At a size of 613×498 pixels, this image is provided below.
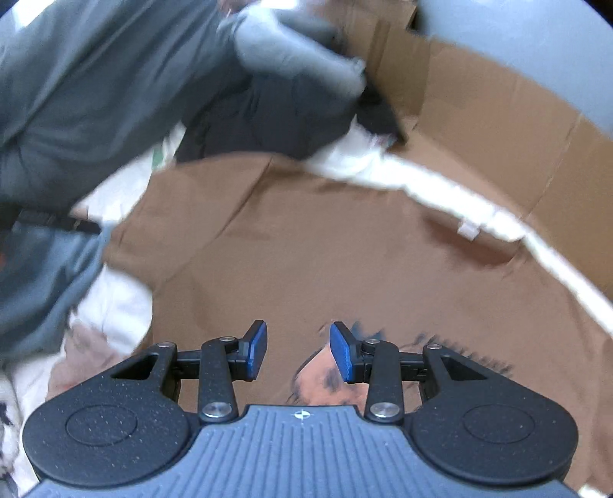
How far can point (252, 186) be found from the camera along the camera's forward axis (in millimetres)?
350

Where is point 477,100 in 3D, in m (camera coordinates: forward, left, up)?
(0.382, -0.312, 0.290)

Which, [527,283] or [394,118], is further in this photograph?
[394,118]

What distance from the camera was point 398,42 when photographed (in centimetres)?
42.4

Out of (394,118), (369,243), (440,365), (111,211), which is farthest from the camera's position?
(394,118)

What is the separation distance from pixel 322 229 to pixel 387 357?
0.868 ft

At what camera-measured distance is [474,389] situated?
0.062 metres

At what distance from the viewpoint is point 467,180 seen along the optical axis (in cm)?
44.5

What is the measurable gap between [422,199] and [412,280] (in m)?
0.136

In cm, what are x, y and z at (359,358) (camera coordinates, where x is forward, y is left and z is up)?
(9.2, -1.9, -3.3)

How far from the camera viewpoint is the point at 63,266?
28.6cm

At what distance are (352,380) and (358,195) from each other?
1.029 feet

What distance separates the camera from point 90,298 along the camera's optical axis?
0.294 meters

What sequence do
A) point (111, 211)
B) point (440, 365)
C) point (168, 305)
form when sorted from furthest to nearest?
point (111, 211), point (168, 305), point (440, 365)

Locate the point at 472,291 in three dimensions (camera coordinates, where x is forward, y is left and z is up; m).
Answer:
(0.284, -0.193, -0.035)

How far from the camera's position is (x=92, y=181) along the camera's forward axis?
0.419 m

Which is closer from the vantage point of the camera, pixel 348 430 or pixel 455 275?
pixel 348 430

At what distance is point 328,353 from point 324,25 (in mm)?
650

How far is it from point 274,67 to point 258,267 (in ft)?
1.080

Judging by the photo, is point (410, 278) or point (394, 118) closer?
point (410, 278)

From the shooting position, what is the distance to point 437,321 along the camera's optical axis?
0.269 metres

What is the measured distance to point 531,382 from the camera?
0.216m

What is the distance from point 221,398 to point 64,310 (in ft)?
1.178
